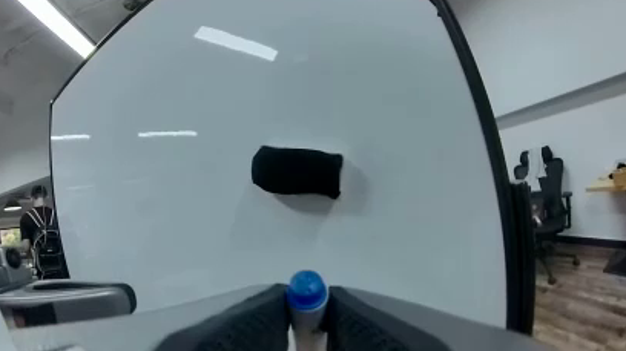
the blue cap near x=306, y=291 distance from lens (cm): 10
